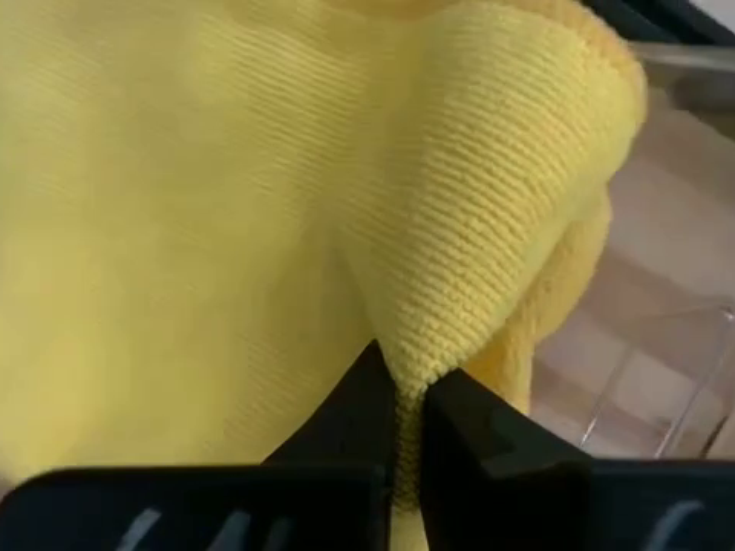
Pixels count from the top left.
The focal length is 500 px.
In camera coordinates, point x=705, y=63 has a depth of 8.2 inches.
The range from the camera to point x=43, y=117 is 6.8 inches.
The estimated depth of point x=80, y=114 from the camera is 6.8 inches.
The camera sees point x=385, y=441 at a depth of 2.5 inches.
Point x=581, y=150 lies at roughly 3.8 inches from the camera.
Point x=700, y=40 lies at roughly 8.1 inches from the camera.
